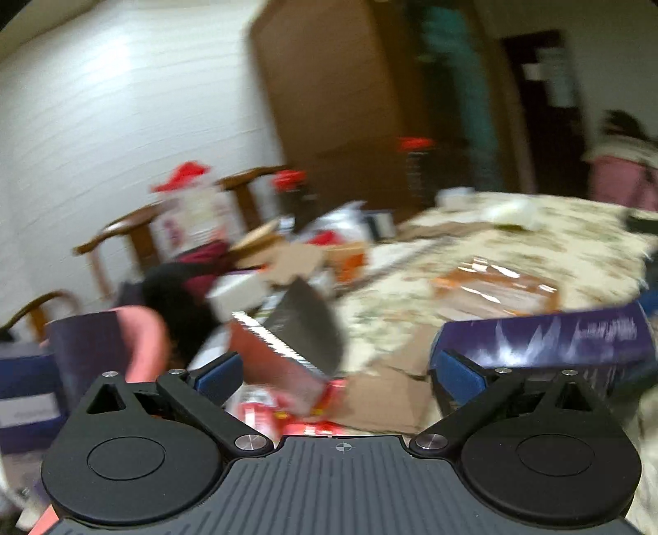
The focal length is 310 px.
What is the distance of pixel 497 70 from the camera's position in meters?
1.05

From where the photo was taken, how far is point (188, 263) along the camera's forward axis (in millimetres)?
281

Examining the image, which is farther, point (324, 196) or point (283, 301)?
point (324, 196)

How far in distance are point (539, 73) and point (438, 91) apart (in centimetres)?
245.4

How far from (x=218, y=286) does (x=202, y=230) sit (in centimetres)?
19.9

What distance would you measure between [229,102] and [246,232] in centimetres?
66.5

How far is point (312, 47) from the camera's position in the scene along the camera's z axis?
0.91 m

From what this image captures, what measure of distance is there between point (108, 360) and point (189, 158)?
129.1cm

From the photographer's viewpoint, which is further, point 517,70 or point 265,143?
point 517,70

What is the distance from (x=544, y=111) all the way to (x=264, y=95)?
2.65 metres

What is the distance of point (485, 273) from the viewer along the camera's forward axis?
0.921 feet

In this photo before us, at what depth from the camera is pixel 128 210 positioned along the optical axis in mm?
1043

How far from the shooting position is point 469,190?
0.62m

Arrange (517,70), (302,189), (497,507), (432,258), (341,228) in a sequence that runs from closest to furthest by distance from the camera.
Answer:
1. (497,507)
2. (432,258)
3. (341,228)
4. (302,189)
5. (517,70)

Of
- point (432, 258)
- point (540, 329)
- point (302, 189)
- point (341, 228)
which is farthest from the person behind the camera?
point (302, 189)

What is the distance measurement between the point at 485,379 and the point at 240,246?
0.39 m

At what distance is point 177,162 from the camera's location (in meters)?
1.13

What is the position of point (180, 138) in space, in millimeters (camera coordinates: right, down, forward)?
(-710, -615, 1117)

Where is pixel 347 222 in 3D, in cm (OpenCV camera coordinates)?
(0.9, -8.7, 47.9)

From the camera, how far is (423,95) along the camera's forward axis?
0.83m

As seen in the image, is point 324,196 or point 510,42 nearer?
point 324,196

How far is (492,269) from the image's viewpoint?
28.9cm

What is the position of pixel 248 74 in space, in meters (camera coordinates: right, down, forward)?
(-0.469, -1.022, 1.243)
